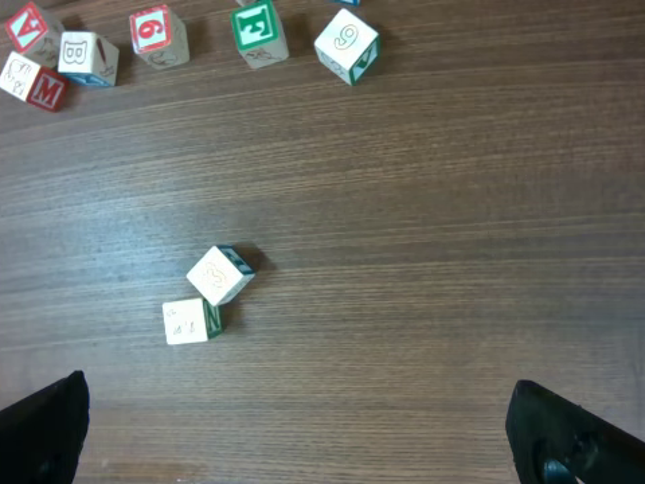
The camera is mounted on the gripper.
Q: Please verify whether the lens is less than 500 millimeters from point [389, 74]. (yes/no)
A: Yes.
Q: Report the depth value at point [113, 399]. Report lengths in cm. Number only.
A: 33.2
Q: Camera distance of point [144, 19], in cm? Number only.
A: 30.1
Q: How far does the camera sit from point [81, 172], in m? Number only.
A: 0.340
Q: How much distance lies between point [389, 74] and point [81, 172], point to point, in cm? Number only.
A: 25.1
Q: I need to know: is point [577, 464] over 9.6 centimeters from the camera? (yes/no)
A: No.
